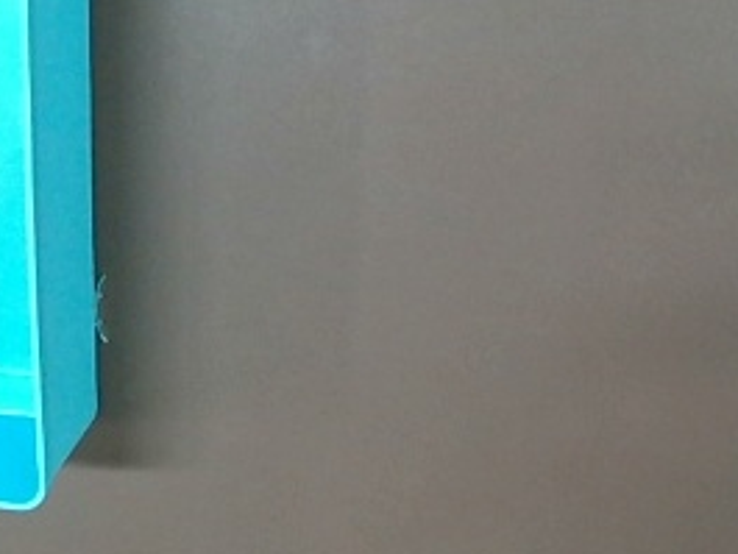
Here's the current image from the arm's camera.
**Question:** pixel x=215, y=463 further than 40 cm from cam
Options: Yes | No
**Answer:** Yes

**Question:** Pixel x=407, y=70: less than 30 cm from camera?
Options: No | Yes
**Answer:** No

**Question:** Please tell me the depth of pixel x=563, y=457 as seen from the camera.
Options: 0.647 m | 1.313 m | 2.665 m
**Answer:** 0.647 m

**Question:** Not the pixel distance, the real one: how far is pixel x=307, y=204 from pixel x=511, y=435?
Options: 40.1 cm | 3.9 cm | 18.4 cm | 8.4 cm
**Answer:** 18.4 cm

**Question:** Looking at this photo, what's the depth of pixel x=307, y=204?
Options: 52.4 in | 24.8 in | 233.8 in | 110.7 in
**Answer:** 24.8 in

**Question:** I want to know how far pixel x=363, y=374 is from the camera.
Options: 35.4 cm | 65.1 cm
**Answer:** 65.1 cm

